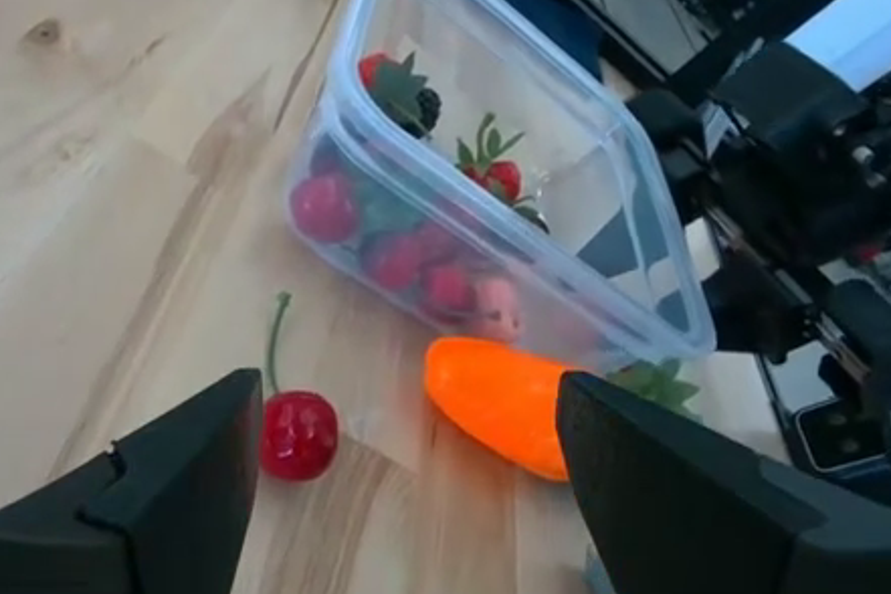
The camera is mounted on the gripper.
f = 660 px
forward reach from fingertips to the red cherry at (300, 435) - 3.7 cm
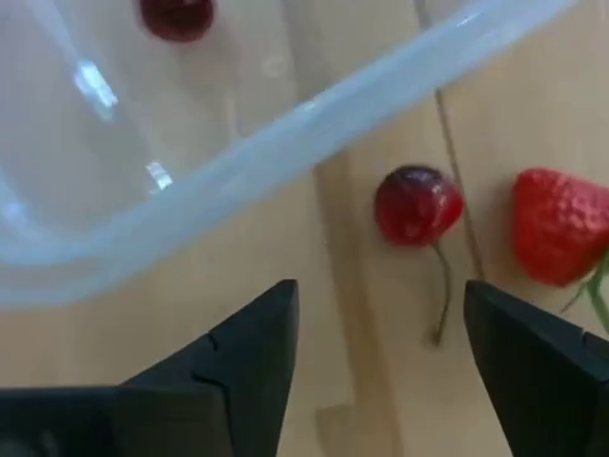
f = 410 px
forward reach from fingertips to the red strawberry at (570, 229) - 1.4 cm
